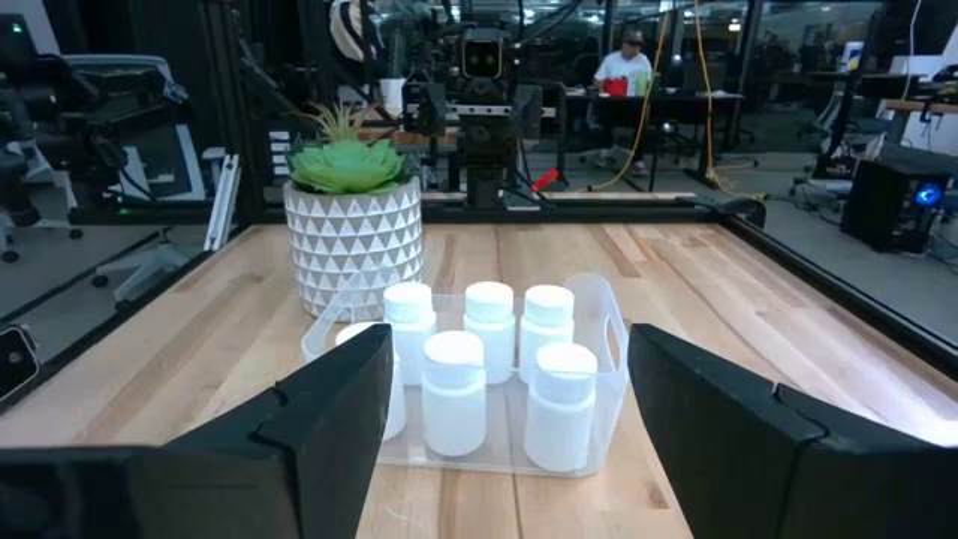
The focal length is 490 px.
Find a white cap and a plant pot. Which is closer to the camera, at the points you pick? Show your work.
White cap: at (487, 294), depth ≈ 34.5 cm
Plant pot: at (357, 231), depth ≈ 43.3 cm
Comparison: 34.5 < 43.3
Closer to the camera: white cap
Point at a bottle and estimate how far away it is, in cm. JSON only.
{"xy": [454, 373], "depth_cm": 25.9}
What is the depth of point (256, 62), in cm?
70.0
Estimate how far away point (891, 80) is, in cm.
323.7
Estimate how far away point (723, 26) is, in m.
3.530
